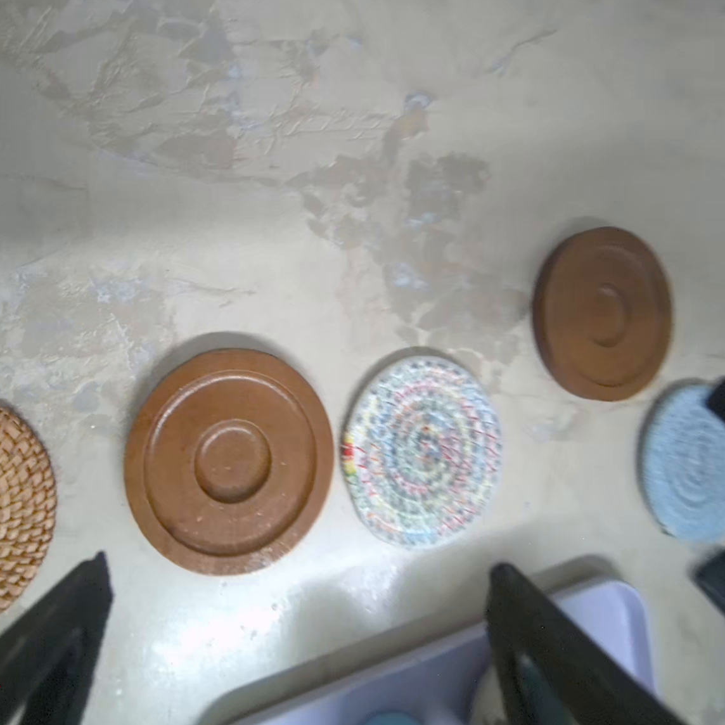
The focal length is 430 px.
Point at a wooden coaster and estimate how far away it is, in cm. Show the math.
Location: (227, 462)
Edge pixels: (125, 461), (332, 461)
Apparent span = 332 − 125 = 207 px
True span ≈ 10.4 cm
Depth = focal length × true span ÷ apparent span = 430 × 10.4 ÷ 207 = 21.6 cm
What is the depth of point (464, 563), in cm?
25.8
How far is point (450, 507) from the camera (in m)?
0.249
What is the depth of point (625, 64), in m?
0.290
